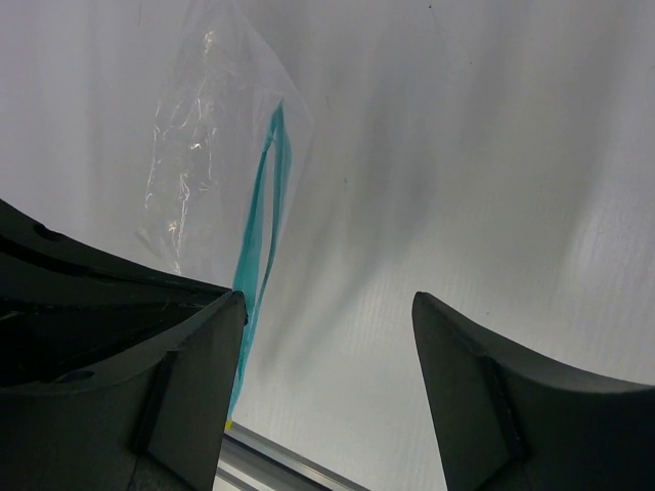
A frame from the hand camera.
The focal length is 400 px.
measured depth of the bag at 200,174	12 inches.
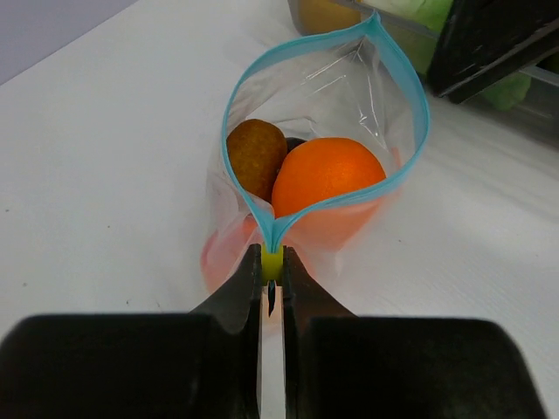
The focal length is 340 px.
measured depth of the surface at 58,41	18 inches.
